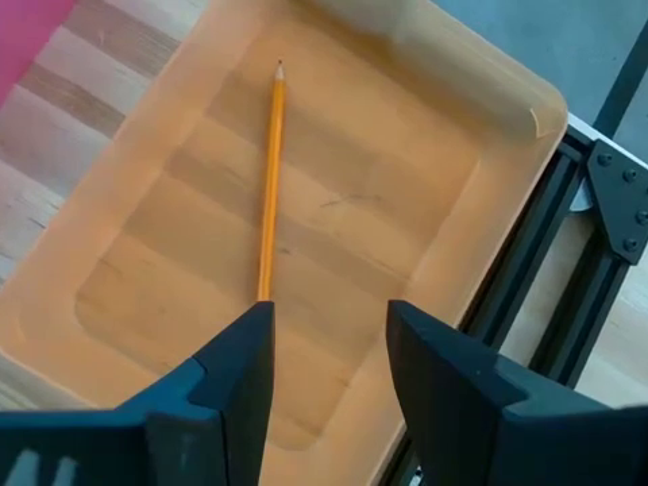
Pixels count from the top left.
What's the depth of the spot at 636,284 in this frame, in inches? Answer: The spot at 636,284 sits about 12.5 in away.
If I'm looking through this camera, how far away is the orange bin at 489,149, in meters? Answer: Depth: 0.297 m.
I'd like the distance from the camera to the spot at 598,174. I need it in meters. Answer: Depth: 0.295 m.
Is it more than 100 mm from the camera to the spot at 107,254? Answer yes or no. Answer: Yes
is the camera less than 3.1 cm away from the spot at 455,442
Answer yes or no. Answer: No
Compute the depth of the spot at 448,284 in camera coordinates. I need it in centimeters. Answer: Estimated at 28.5 cm.
